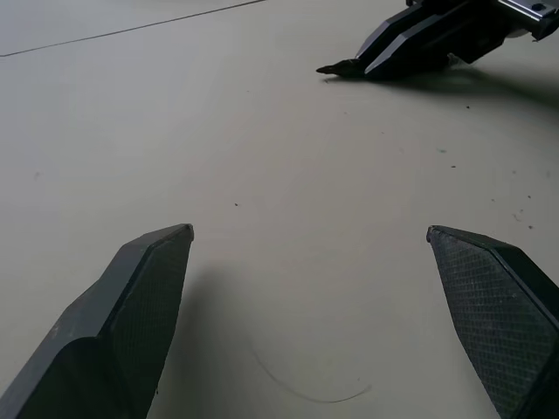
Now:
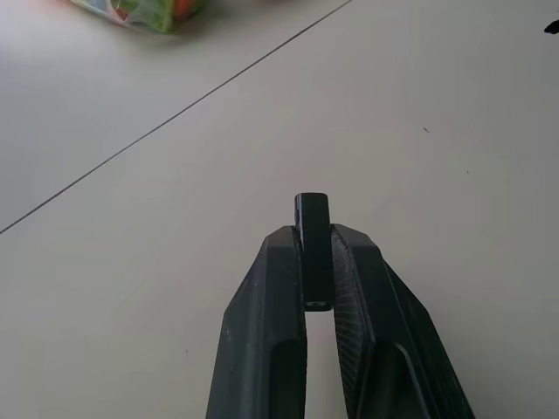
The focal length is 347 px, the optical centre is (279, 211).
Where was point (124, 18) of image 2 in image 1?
out of view
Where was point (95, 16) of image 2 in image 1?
out of view
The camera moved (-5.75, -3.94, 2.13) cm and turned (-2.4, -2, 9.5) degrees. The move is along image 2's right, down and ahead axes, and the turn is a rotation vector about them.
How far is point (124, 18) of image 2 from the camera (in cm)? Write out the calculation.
In image 1: out of view, so can't triangulate
Depth ≈ 25.9 cm
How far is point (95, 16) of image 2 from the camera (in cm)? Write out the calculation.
In image 1: out of view, so can't triangulate
Depth ≈ 29.0 cm
